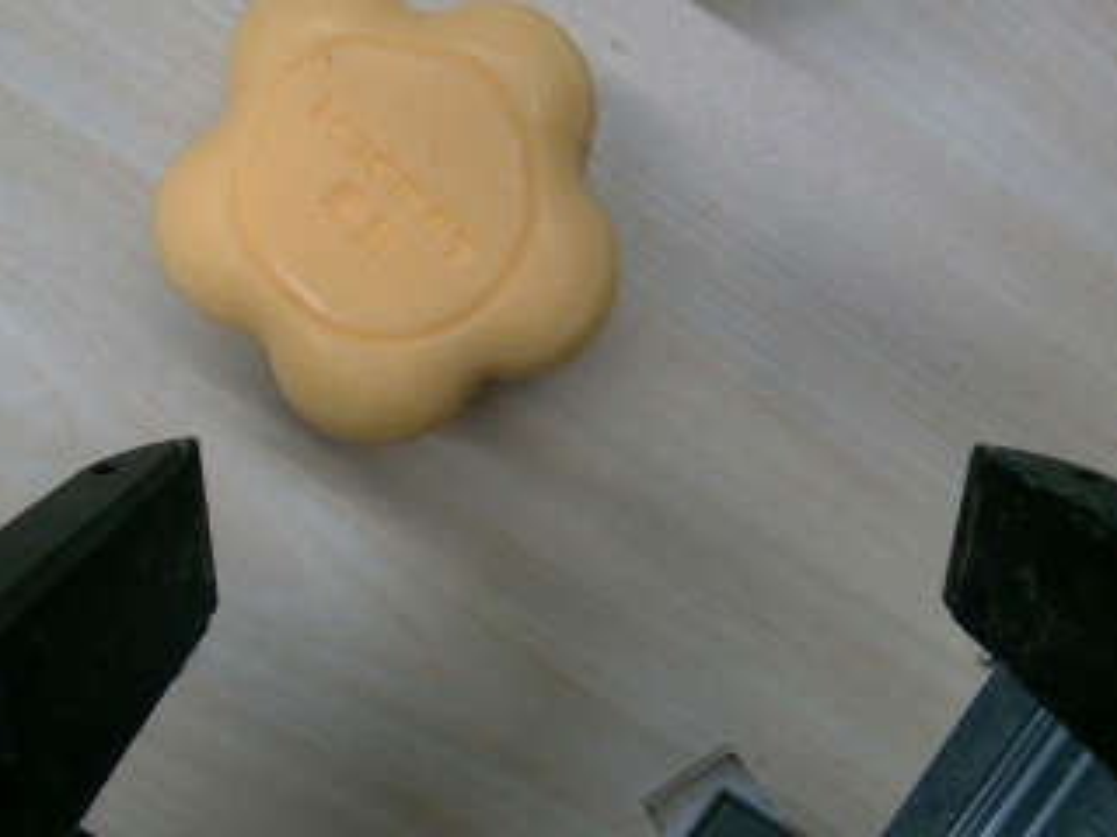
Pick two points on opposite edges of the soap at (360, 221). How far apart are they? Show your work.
Actual size ~ 6.0 cm
Edges: (155, 221), (605, 221)
Size in the image = 605 - 155 = 450 px
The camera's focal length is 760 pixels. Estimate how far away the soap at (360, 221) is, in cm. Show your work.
Depth = focal length * actual size / size in the image = 760 * 6.0 / 450 = 10.1 cm
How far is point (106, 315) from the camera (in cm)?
13.3
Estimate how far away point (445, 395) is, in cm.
10.2
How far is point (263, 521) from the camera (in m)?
0.14
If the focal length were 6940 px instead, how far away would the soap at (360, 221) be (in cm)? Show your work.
Depth = focal length * actual size / size in the image = 6940 * 6.0 / 450 = 92.5 cm
